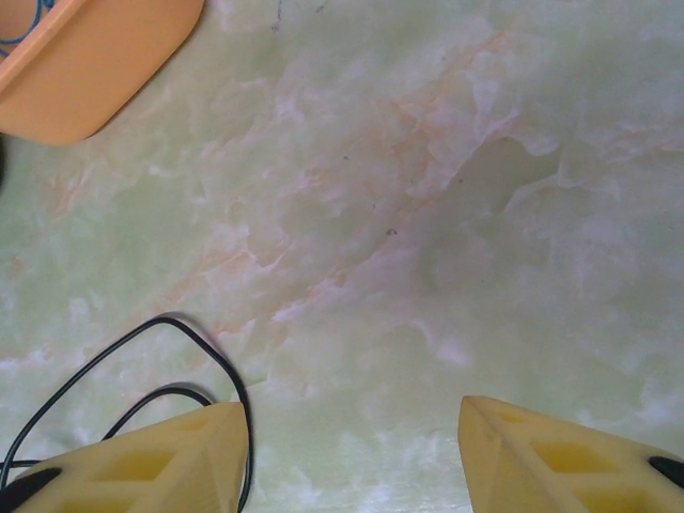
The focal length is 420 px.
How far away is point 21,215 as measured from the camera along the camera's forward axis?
0.817ft

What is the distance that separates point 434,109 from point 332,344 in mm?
115

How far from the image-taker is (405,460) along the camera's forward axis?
172mm

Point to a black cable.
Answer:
(204, 342)

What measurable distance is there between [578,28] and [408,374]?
163 millimetres

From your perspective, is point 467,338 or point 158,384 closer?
point 467,338

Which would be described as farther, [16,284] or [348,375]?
[16,284]

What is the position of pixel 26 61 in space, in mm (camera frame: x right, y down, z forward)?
(-133, -82, 172)

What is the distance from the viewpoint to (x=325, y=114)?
0.661ft

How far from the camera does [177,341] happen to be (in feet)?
0.684

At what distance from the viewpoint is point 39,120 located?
202 mm

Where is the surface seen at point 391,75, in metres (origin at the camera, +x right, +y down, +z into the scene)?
(0.022, -0.085, 0.195)

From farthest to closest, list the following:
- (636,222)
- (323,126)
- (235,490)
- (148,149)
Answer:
1. (148,149)
2. (323,126)
3. (636,222)
4. (235,490)

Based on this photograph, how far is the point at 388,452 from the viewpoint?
0.174 m

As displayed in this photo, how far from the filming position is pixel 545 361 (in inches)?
6.38

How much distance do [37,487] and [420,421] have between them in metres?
0.140

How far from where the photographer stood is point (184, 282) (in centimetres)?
21.2

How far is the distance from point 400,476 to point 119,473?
0.430ft
